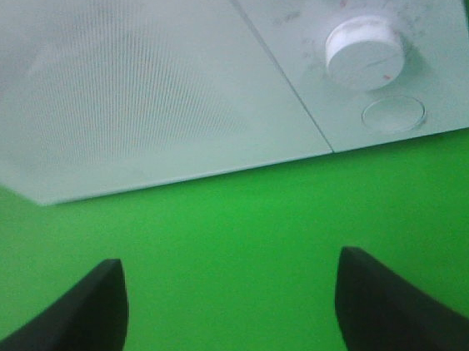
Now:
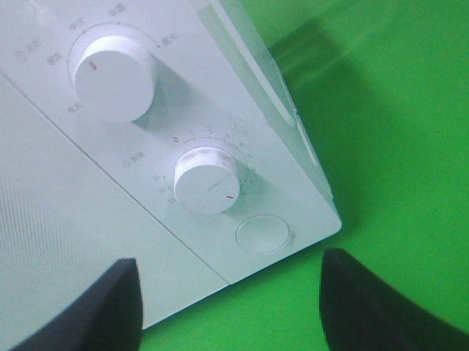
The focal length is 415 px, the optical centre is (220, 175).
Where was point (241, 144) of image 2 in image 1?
[418, 18]
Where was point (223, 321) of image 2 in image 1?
[321, 183]
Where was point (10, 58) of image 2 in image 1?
out of view
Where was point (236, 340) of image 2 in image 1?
[333, 204]
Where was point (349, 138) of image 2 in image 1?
out of view
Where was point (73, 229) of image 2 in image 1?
[201, 78]
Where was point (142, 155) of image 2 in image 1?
[300, 14]
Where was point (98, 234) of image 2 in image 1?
[224, 86]
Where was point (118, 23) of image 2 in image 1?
out of view
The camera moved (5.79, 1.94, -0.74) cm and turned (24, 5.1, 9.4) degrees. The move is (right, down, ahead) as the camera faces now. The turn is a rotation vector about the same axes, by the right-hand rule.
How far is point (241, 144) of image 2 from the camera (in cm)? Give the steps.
Same point in image 1: (418, 18)
Lens distortion: small
Corrected for the turn = (418, 18) rotated by (-24, -5.1, -9.4) degrees = (350, 176)
Shift in x = 350 - 241 = 109 px
Pixels from centre = 350 - 220 = 130 px
Depth = (focal length × move right - pixels from centre × move ahead) / shift = (415 × 5.79 - 130 × (-0.74)) / 109 = (2402.85 - (-96.2)) / 109 = 2499.05 / 109 = 22.9 cm
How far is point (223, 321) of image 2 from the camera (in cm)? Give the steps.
Same point in image 1: (321, 183)
Lens distortion: small
Corrected for the turn = (321, 183) rotated by (-24, -5.1, -9.4) degrees = (305, 351)
Shift in x = 305 - 223 = 82 px
Pixels from centre = 305 - 220 = 85 px
Depth = (focal length × move right - pixels from centre × move ahead) / shift = (415 × 5.79 - 85 × (-0.74)) / 82 = (2402.85 - (-62.9)) / 82 = 2465.75 / 82 = 30.1 cm
